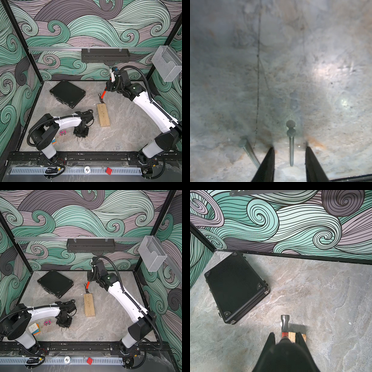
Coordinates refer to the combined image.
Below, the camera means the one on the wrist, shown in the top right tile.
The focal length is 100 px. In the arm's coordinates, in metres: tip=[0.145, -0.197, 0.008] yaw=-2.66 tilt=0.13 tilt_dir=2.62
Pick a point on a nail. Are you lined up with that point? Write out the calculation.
Nail: at (291, 151)
Spot straight below the gripper: (289, 150)
Gap right in the picture ≈ 0.002 m
Gap up in the picture ≈ -0.002 m
Picture right, in the arm's axes = (cos(yaw), sin(yaw)) = (cos(-2.66), sin(-2.66)) = (-0.886, -0.463)
Picture up, in the arm's axes = (-sin(yaw), cos(yaw)) = (0.463, -0.886)
Move = gap right × picture right + gap up × picture up = 0.002 × (-0.886, -0.463) + (-0.002) × (0.463, -0.886) = (-0.003, 0.001) m
Goal = tip + move = (0.145, -0.197) + (-0.003, 0.001) = (0.142, -0.196) m
Distance to move = √((-0.003)² + 0.001²) = 0.003 m
Lined up (within 0.02 m)? 0.003 < 0.02, so yes
